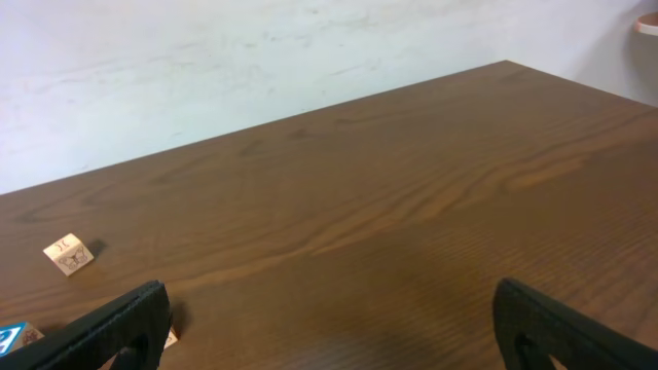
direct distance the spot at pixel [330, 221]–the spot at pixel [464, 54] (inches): 19.3
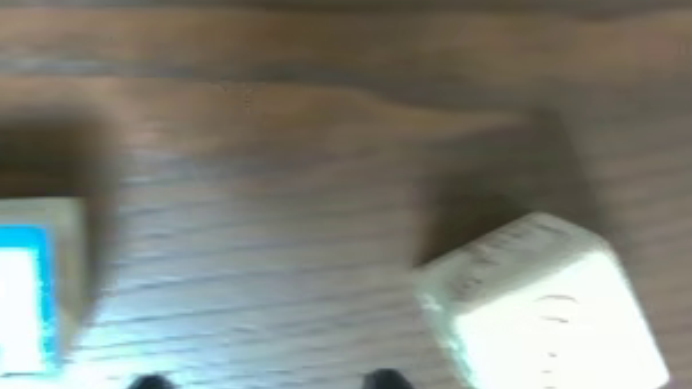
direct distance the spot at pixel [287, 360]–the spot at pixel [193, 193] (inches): 1.6
